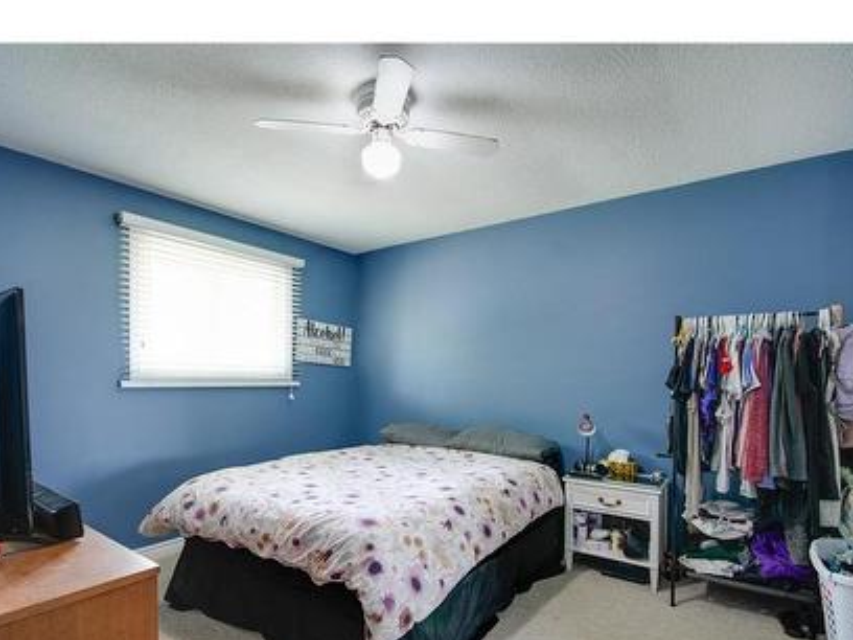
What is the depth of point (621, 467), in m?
2.824
